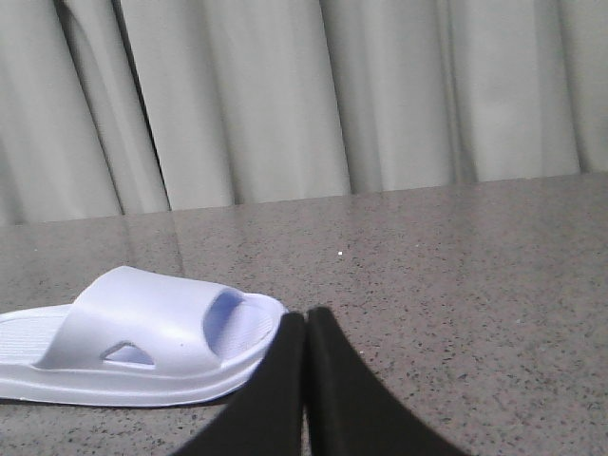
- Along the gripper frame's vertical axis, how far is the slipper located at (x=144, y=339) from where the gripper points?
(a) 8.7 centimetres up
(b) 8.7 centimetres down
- (b)
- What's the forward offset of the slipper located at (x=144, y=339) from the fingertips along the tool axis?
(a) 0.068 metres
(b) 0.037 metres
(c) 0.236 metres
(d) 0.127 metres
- (d)
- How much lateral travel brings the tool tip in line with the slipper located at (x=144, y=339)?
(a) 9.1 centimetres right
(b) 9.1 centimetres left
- (b)
